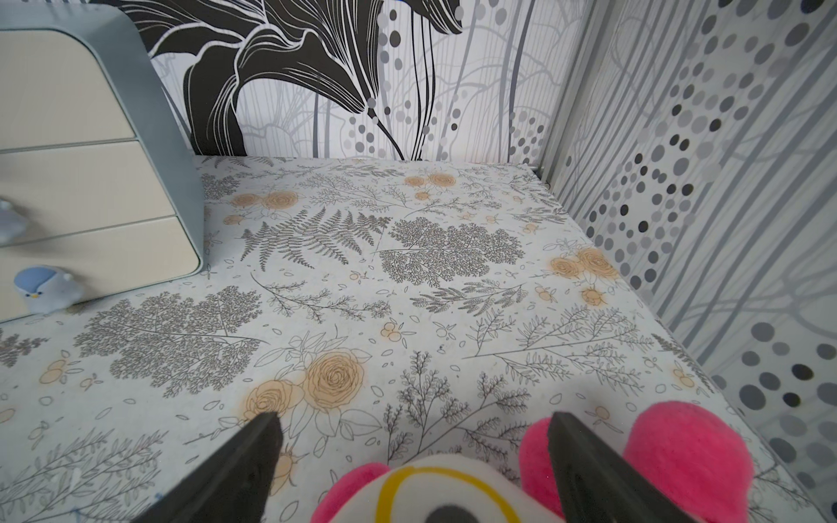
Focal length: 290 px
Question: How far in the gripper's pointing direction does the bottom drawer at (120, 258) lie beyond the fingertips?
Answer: I'd say 13.3cm.

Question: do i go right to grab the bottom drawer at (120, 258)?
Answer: No.

